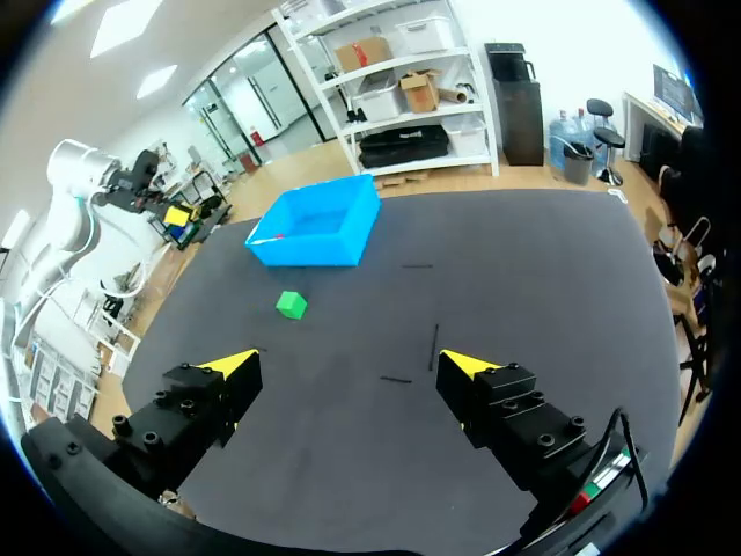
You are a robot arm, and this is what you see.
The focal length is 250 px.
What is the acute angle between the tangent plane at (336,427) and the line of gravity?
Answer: 90°
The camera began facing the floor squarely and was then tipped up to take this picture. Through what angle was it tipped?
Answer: 43°
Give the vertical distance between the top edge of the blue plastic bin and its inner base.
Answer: 7.1 centimetres
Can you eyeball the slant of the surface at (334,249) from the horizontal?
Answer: 86°
